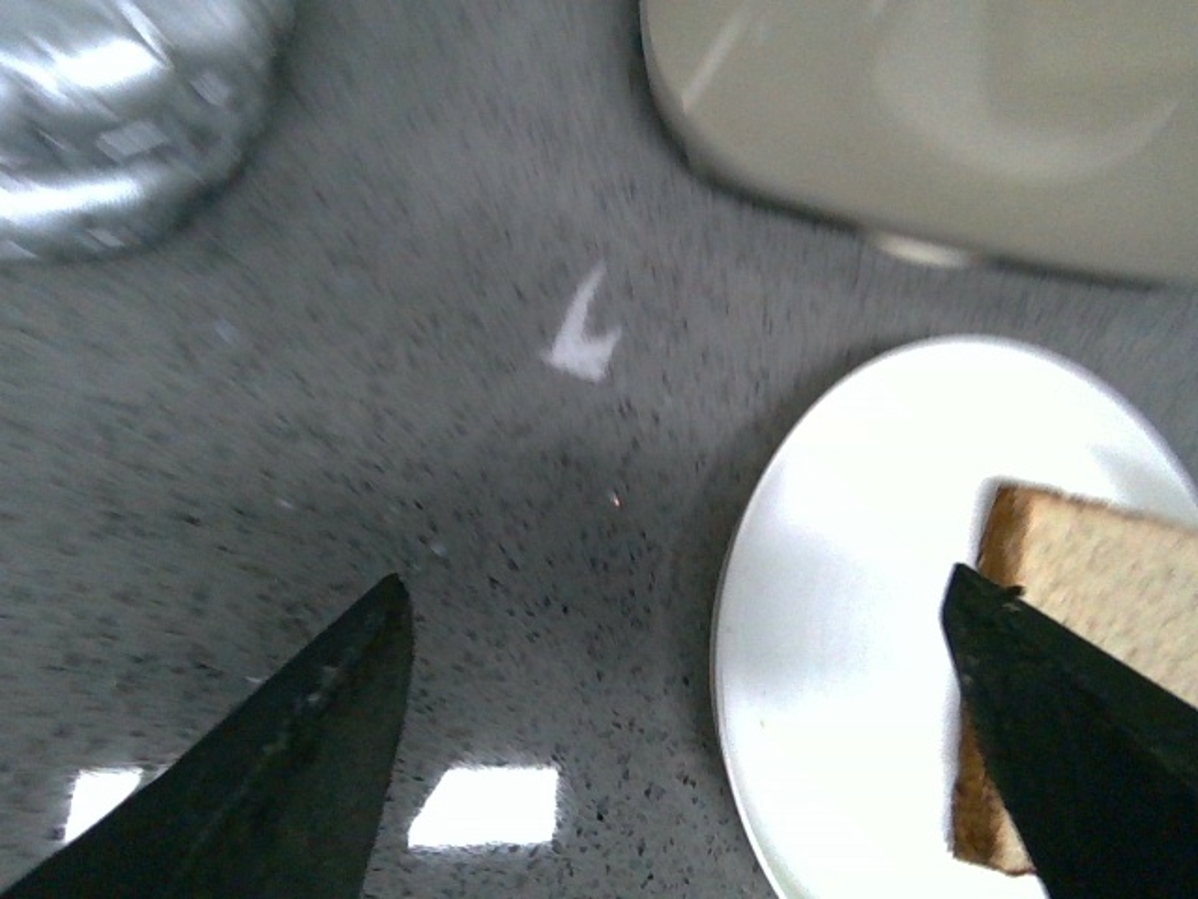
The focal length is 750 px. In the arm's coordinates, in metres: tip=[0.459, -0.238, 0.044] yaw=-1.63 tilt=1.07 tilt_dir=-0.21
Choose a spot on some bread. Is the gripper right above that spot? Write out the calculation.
Bread: at (1105, 570)
Spot straight below the gripper: (506, 741)
Error right in the picture: about 0.177 m
Error up in the picture: about 0.054 m
Picture right, in the arm's axes = (cos(yaw), sin(yaw)) = (cos(-1.63), sin(-1.63)) = (-0.059, -0.998)
Picture up, in the arm's axes = (-sin(yaw), cos(yaw)) = (0.998, -0.059)
Move = error right * picture right + error up * picture up = 0.177 * (-0.059, -0.998) + 0.054 * (0.998, -0.059) = (0.043, -0.180) m
Target = tip + move = (0.459, -0.238) + (0.043, -0.180) = (0.502, -0.418) m
Length of the move = sqrt(0.043^2 + (-0.180)^2) = 0.185 m
Lined up (within 0.02 m)? 0.185 >= 0.02, so no
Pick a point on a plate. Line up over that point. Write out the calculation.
Plate: at (833, 688)
Spot straight below the gripper: (506, 741)
Error right in the picture: about 0.092 m
Error up in the picture: about 0.017 m
Picture right, in the arm's axes = (cos(yaw), sin(yaw)) = (cos(-1.63), sin(-1.63)) = (-0.059, -0.998)
Picture up, in the arm's axes = (-sin(yaw), cos(yaw)) = (0.998, -0.059)
Move = error right * picture right + error up * picture up = 0.092 * (-0.059, -0.998) + 0.017 * (0.998, -0.059) = (0.012, -0.093) m
Target = tip + move = (0.459, -0.238) + (0.012, -0.093) = (0.471, -0.331) m
Length of the move = sqrt(0.012^2 + (-0.093)^2) = 0.094 m
Lined up before the move (within 0.02 m)? 0.094 >= 0.02, so no
